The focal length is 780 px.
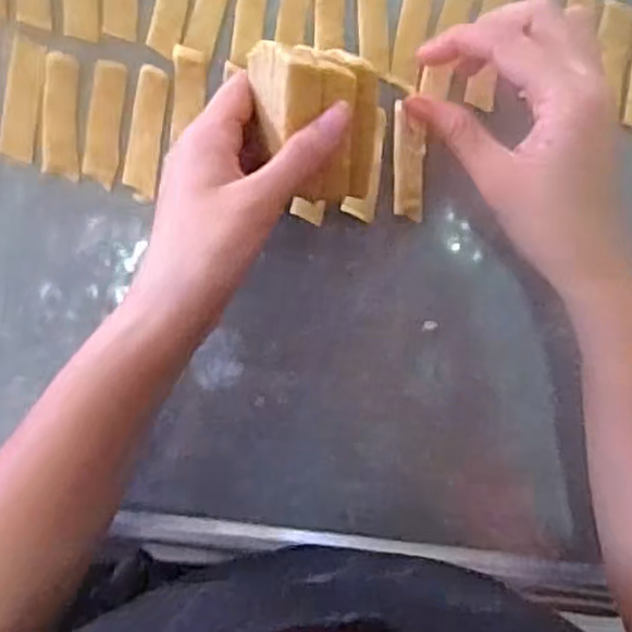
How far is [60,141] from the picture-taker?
40.1 cm

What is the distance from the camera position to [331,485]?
1.375 feet

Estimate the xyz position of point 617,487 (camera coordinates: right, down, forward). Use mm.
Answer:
(138, 78, 358)

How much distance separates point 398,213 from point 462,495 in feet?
0.512

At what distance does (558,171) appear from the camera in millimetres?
310

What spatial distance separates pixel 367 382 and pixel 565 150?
6.71 inches

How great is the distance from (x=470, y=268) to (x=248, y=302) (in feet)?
0.397

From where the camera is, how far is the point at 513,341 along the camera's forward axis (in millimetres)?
428

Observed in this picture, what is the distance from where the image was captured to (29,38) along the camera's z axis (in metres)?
0.394

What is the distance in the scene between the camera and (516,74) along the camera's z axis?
12.25 inches

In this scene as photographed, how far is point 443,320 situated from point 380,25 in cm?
16.0

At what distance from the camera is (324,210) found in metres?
0.410

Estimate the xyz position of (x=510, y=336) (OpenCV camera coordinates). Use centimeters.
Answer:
(10.7, 1.1, 42.7)

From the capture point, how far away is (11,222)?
1.318 feet

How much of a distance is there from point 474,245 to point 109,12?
0.745 feet

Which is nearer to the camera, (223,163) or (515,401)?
(223,163)

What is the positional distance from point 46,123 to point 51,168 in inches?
0.90

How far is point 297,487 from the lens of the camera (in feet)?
1.366

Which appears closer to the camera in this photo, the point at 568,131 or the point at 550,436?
the point at 568,131

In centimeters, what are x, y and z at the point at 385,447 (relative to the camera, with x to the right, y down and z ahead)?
(3.8, 7.0, 42.4)

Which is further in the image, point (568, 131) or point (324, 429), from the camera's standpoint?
point (324, 429)
